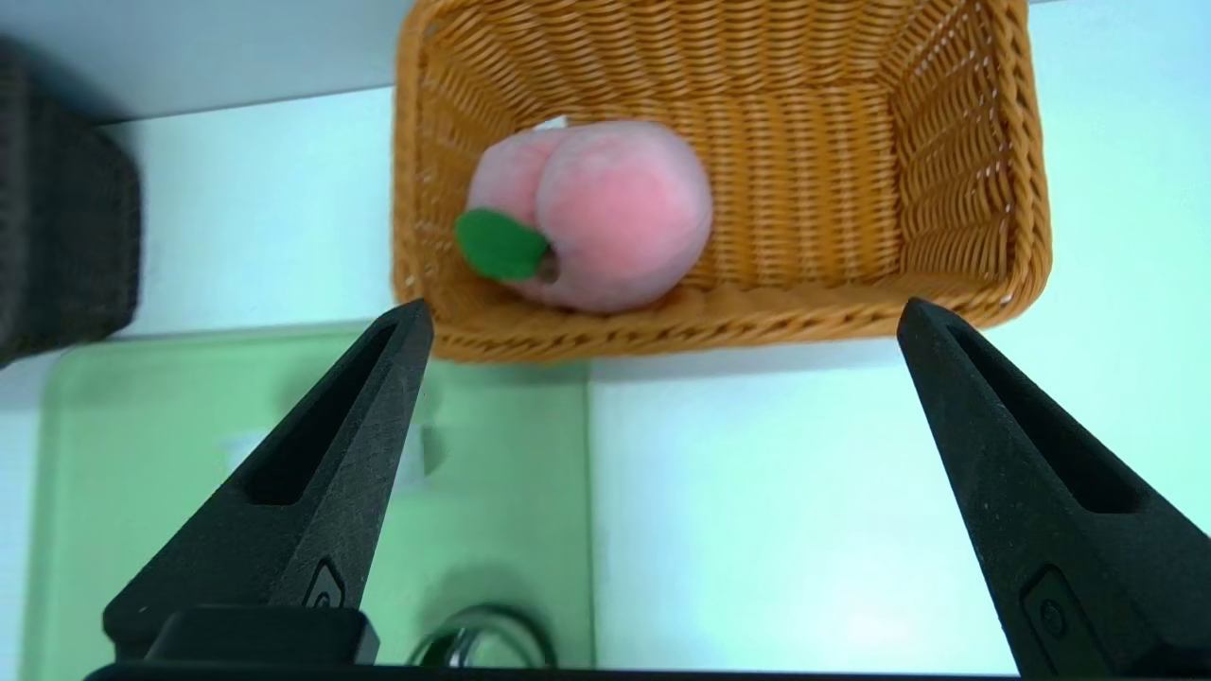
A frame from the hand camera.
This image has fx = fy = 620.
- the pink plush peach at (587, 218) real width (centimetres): 11
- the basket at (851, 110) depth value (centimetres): 35
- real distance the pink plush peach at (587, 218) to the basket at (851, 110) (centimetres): 19
